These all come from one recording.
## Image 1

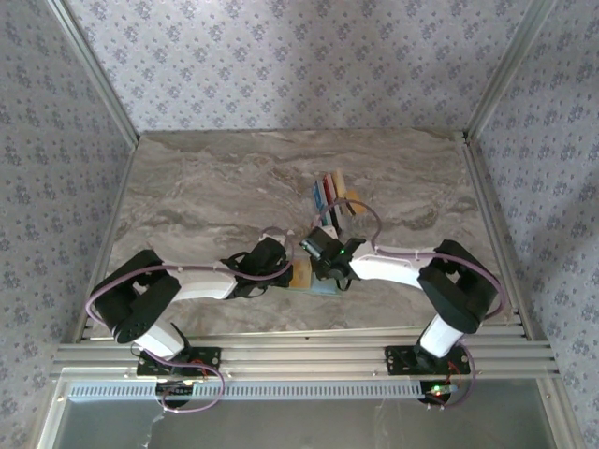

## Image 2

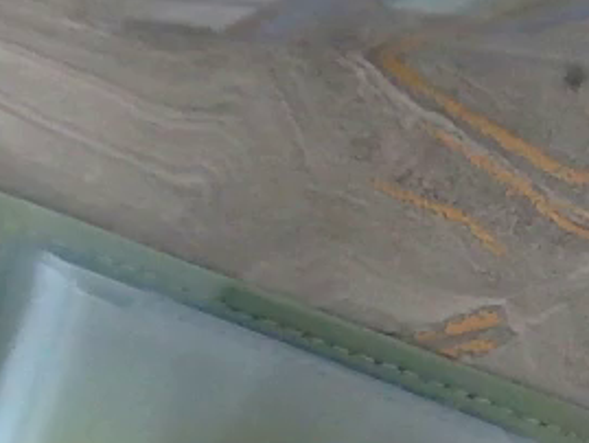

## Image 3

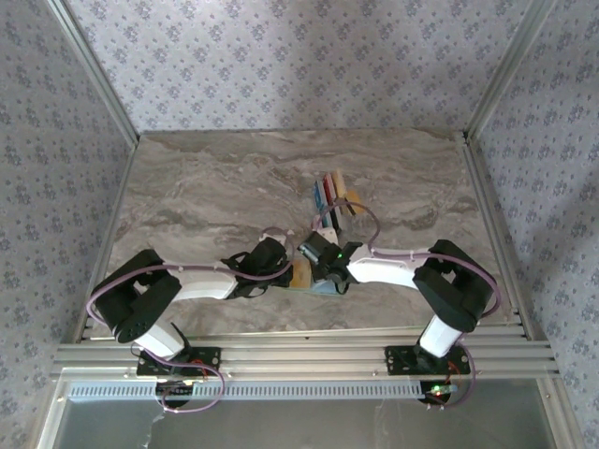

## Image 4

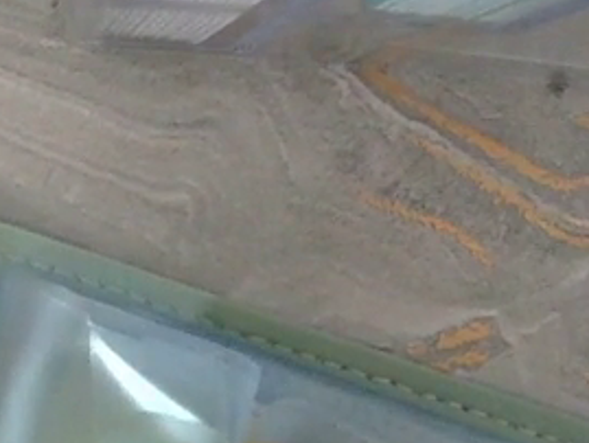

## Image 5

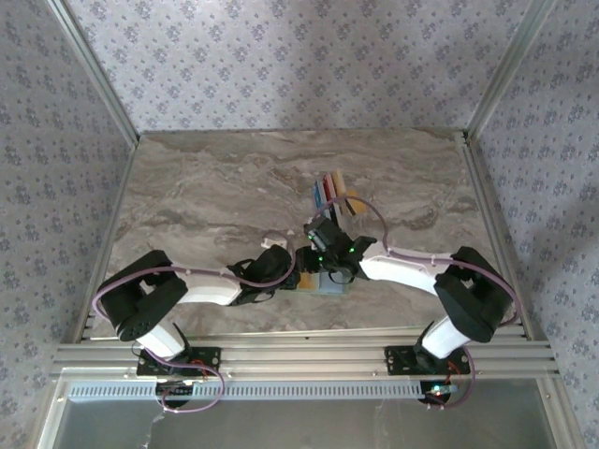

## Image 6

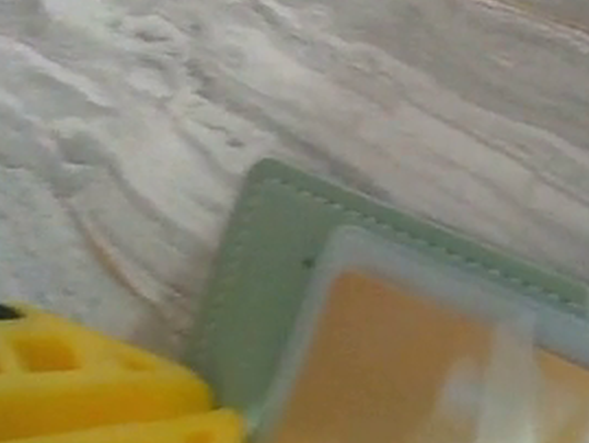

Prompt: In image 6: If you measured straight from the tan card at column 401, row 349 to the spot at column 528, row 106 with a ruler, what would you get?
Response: 4.3 cm.

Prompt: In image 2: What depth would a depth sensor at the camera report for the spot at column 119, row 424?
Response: 10.6 cm.

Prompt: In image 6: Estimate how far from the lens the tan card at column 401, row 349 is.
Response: 13.7 cm.

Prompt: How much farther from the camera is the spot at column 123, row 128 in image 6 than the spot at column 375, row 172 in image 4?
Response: 5.6 cm.

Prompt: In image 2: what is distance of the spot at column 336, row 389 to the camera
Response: 10.8 cm.

